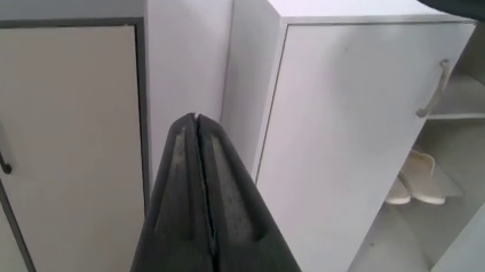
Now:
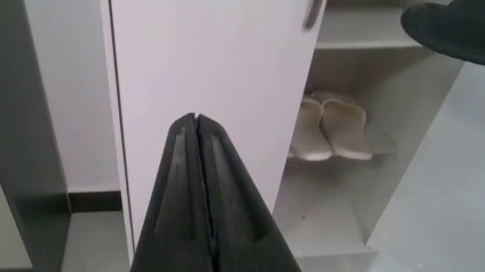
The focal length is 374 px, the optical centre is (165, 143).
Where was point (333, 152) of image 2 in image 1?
[412, 197]
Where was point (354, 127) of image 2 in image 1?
[424, 174]
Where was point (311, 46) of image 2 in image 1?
[420, 127]
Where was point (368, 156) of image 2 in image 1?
[442, 200]
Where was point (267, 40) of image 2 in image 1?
[386, 123]
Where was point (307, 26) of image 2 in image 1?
[420, 115]
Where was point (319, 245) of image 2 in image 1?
[389, 270]
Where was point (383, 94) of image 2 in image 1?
[451, 145]
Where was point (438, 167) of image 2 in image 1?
out of view
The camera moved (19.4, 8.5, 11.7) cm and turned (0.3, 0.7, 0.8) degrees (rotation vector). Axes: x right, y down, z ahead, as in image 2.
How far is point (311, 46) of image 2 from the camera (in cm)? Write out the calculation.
Same point in image 1: (420, 127)
Lens distortion: small
With the camera's turn undone = (420, 127) rotated by (-0.3, -0.7, -0.8) degrees = (413, 126)
Parallax in x = 413 − 311 = 102 px
Pixels from centre = 413 − 165 = 248 px
Depth = (focal length × move right − pixels from centre × move ahead) ÷ parallax = (374 × 19.4 − 248 × 11.7) ÷ 102 = (7255.6 − 2901.6) ÷ 102 = 4354 ÷ 102 = 42.7 cm
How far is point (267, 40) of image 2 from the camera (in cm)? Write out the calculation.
Same point in image 1: (386, 123)
Lens distortion: small
With the camera's turn undone = (386, 123) rotated by (-0.3, -0.7, -0.8) degrees = (380, 122)
Parallax in x = 380 − 267 = 113 px
Pixels from centre = 380 − 165 = 215 px
Depth = (focal length × move right − pixels from centre × move ahead) ÷ parallax = (374 × 19.4 − 215 × 11.7) ÷ 113 = (7255.6 − 2515.5) ÷ 113 = 4740.1 ÷ 113 = 41.9 cm
